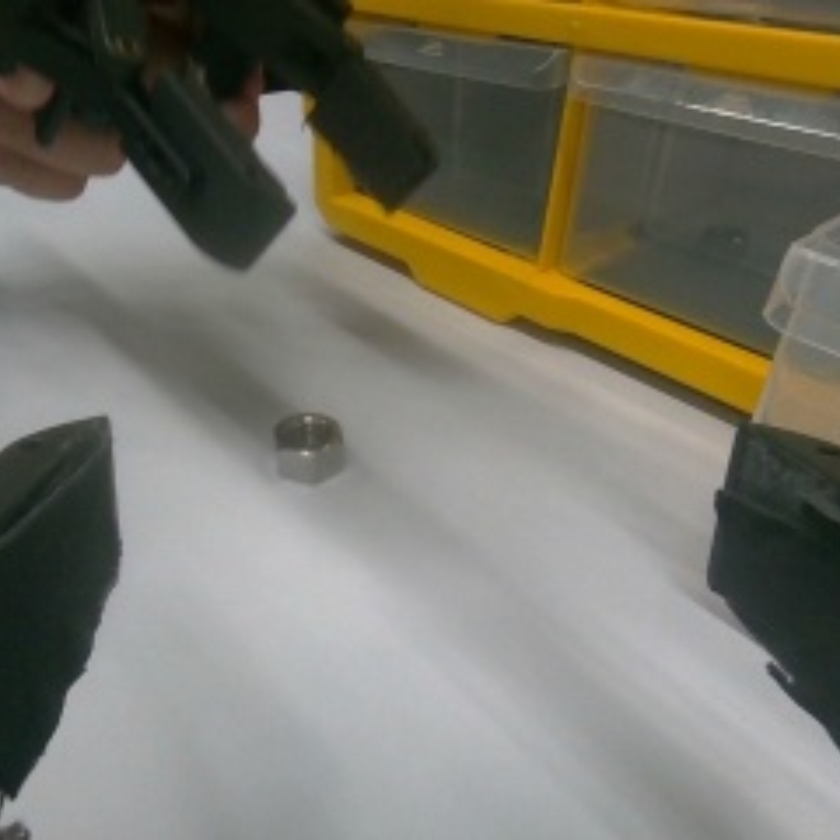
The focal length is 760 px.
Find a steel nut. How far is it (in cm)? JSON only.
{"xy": [306, 432], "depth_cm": 24.0}
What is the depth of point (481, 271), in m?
0.315
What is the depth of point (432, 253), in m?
0.333
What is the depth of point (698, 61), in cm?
22.5
